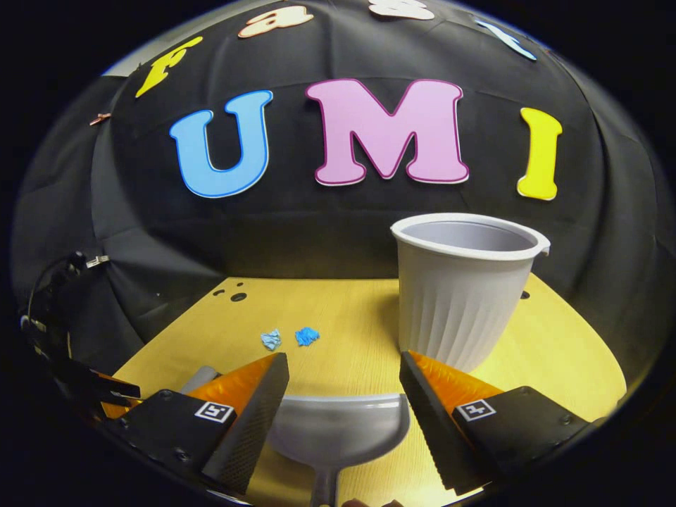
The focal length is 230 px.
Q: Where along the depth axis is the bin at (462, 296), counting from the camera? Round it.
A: 22 cm
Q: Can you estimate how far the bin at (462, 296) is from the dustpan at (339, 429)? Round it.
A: 25 cm
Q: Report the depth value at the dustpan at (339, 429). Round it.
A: 21 cm
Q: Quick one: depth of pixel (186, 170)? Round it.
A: 50 cm
